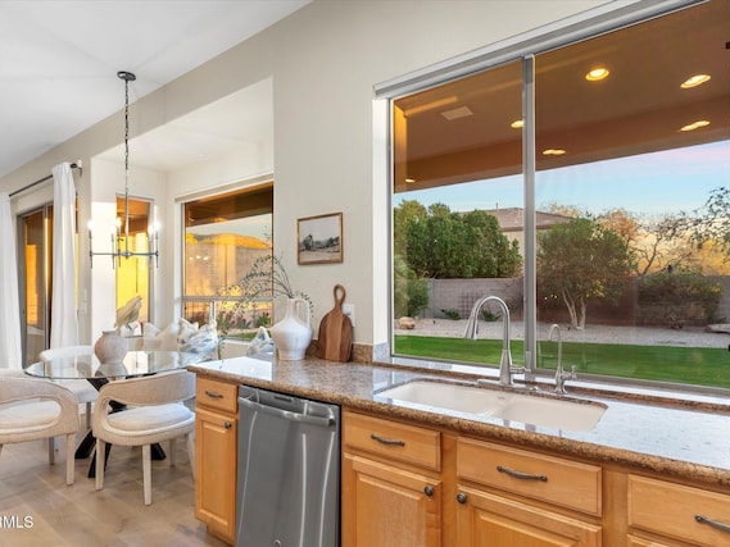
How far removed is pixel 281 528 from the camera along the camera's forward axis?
1915 millimetres

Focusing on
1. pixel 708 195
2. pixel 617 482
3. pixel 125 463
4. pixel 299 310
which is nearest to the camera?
pixel 617 482

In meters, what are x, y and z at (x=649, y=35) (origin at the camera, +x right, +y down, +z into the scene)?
(1.13, -0.95, 1.86)

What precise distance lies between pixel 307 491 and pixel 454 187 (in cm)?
162

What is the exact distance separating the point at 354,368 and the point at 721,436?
1.46 m

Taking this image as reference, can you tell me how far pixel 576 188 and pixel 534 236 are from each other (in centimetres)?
27

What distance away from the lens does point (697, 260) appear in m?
1.77

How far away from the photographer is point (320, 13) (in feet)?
8.69

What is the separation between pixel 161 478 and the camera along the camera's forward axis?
10.2 ft

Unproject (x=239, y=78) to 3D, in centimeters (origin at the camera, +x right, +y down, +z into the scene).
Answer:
(-86, -133, 311)

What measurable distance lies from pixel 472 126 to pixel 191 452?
2667mm

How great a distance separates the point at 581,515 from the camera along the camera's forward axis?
1.27 m

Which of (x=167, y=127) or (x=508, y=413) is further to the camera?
(x=167, y=127)

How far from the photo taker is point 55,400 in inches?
117

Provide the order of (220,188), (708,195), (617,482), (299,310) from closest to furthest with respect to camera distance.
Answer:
(617,482) → (708,195) → (299,310) → (220,188)

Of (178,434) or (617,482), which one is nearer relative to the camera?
(617,482)

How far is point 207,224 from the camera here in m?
5.08

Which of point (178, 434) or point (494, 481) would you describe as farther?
point (178, 434)

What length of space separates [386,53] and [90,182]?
3.72 meters

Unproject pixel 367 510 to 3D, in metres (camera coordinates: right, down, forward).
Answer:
(0.01, 0.87, 1.69)

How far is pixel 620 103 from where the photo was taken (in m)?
1.94

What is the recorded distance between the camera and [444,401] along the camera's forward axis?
79.6 inches

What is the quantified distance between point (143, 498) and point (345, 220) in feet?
6.98
